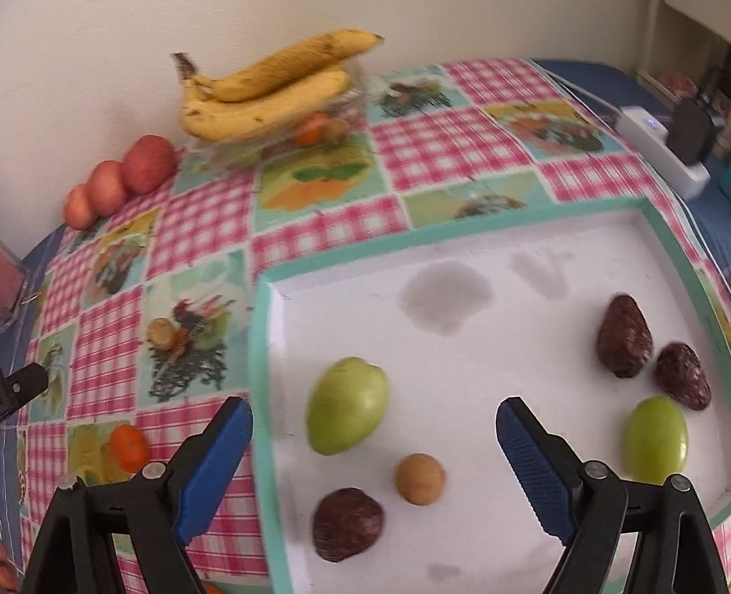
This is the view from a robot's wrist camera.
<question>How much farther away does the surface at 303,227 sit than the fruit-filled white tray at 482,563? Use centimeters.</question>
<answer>~12.9 cm</answer>
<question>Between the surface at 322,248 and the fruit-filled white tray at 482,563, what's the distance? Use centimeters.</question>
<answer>~23.0 cm</answer>
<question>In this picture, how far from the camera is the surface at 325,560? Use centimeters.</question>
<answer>~14.3 cm</answer>
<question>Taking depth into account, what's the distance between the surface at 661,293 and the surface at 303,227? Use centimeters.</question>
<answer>~27.8 cm</answer>
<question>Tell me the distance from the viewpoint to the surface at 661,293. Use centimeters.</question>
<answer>~17.2 cm</answer>
